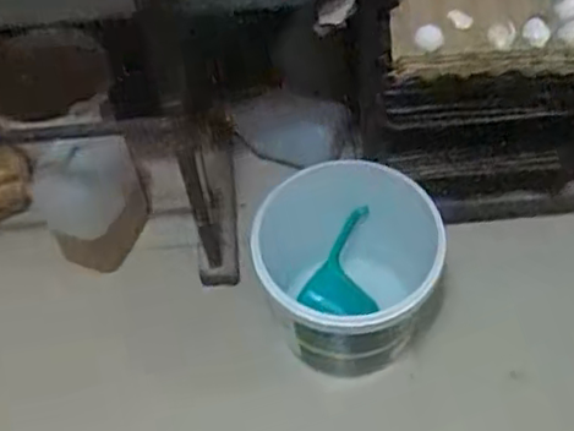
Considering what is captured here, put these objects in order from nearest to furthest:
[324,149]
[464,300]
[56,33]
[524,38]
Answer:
[524,38], [56,33], [324,149], [464,300]

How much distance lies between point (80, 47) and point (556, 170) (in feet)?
2.97

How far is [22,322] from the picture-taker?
1.77 meters

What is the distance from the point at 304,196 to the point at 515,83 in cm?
45.8

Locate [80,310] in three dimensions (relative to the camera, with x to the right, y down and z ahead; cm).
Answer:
(-44.1, 20.4, 176.3)

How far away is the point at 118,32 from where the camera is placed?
1.36m

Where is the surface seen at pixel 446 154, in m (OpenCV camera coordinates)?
(0.293, -0.111, 1.478)

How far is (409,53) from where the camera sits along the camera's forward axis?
1183 millimetres

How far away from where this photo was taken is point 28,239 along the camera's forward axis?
1725mm

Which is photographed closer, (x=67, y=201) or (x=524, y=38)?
(x=524, y=38)

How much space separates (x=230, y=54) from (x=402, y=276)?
0.54m

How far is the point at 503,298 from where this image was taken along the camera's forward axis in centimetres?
183.6

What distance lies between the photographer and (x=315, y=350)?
139.3cm

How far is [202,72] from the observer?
4.889 feet

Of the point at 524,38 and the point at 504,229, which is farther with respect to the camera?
the point at 504,229

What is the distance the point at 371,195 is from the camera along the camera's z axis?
1508 mm

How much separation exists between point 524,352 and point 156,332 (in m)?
0.84

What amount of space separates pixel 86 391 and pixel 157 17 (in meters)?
0.84

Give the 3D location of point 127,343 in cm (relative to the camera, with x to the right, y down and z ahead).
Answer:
(-33.9, 27.4, 175.0)

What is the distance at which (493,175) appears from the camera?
155.1 centimetres

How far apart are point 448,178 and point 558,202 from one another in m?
0.28

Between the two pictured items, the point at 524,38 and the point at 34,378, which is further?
the point at 34,378

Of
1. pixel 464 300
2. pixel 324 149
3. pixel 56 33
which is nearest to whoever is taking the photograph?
pixel 56 33
